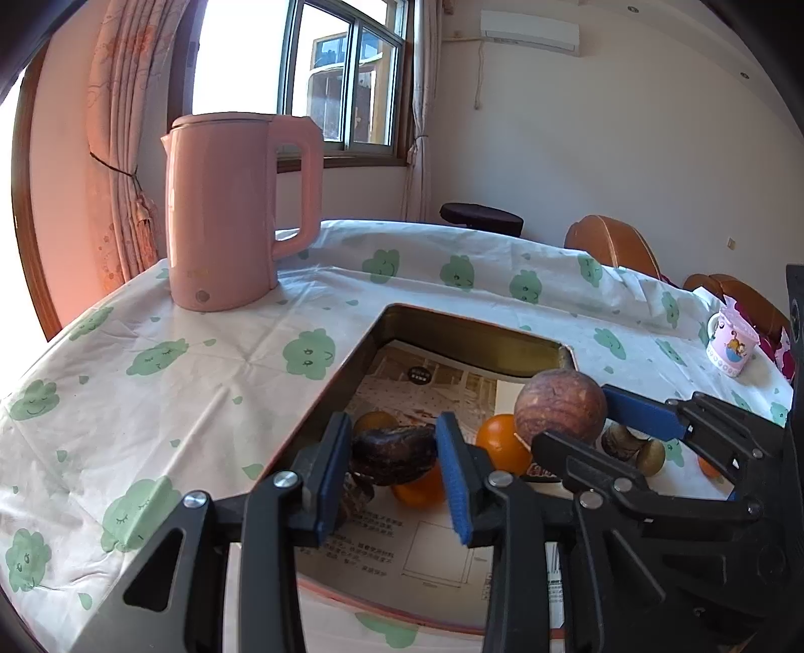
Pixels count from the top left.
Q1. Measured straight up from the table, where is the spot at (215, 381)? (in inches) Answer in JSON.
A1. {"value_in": 0.0}

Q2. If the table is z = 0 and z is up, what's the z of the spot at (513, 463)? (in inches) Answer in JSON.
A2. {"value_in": 0.8}

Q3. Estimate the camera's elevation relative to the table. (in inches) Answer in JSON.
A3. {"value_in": 6.2}

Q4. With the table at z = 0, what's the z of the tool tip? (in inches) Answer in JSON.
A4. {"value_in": 2.1}

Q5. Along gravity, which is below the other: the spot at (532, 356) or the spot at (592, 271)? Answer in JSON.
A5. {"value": "spot at (532, 356)"}

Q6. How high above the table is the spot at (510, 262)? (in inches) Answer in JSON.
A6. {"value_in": 1.5}

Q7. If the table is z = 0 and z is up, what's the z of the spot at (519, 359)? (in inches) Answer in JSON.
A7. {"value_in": 0.8}

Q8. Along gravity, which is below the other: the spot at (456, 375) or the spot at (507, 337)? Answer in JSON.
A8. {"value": "spot at (456, 375)"}

